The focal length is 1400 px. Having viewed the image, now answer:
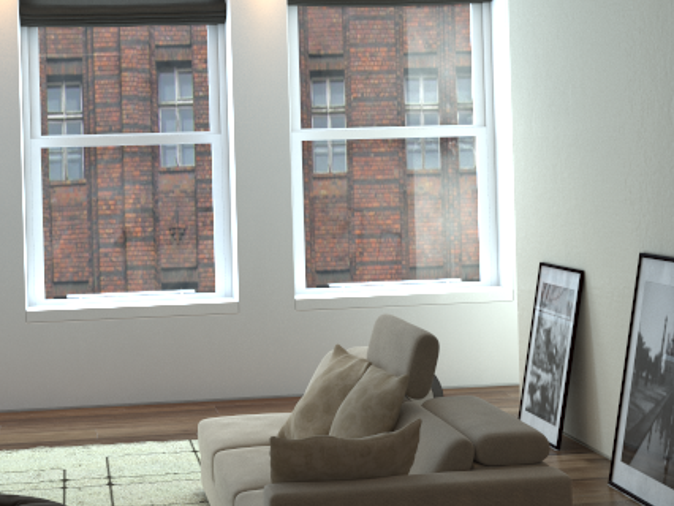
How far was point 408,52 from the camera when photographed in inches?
402

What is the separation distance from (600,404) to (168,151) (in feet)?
12.2

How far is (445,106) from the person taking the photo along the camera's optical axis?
1029 cm

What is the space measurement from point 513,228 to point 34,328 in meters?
3.42

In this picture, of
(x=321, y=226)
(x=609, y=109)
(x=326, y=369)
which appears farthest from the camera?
(x=321, y=226)

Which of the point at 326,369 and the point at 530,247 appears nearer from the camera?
the point at 326,369

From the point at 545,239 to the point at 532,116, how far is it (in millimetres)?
762

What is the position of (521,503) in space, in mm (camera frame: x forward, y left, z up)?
(4655, -595, -809)

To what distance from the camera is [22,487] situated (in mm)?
7163

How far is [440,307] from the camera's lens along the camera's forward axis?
9982 mm

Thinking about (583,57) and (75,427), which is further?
(75,427)

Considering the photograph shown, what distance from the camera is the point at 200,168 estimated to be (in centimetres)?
994

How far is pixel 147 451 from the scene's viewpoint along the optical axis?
799 cm

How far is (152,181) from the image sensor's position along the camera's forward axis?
9.88 m

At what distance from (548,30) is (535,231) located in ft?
4.08

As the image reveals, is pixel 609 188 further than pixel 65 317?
No

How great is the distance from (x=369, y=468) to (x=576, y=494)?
251 cm

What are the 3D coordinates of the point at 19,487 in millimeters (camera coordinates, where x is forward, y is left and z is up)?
(7163, 1612, -1190)

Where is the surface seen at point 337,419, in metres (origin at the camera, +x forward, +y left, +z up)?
(5.56, 0.00, -0.65)

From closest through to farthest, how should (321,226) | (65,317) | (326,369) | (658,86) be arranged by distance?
(326,369) → (658,86) → (65,317) → (321,226)

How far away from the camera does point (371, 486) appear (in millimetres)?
4594

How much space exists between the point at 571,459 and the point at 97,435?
286cm

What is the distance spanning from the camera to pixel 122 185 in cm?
984
